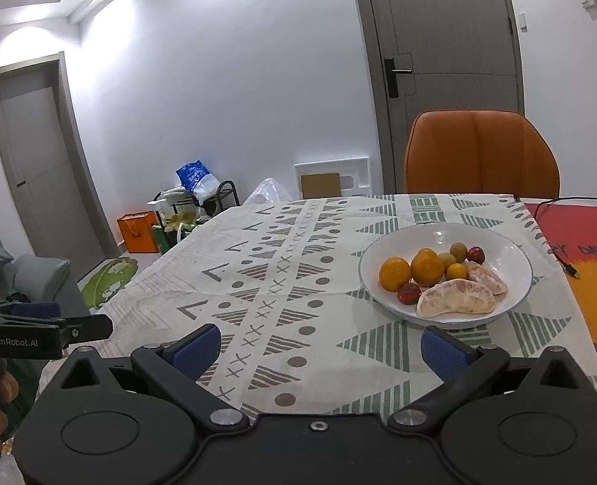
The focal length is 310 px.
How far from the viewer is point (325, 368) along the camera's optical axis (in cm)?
27.9

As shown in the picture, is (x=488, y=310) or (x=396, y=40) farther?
(x=396, y=40)

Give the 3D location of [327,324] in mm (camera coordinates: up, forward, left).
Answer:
(-90, 335, -31)

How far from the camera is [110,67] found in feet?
6.360

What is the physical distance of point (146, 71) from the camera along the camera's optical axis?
1.886 metres

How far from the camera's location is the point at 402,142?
1662mm

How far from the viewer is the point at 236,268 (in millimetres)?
472

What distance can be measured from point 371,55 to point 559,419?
183.1cm

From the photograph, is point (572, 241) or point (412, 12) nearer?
point (572, 241)

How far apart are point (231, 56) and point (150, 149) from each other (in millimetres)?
987

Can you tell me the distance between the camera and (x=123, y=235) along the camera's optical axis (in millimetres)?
2533

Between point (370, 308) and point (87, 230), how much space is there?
114.65 inches

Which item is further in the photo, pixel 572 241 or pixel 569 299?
pixel 572 241

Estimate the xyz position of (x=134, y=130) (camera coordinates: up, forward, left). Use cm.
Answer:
(89.7, 215.6, 132.4)

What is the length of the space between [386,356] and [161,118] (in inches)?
91.47

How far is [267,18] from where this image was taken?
1.524 metres

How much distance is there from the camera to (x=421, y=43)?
1.359m
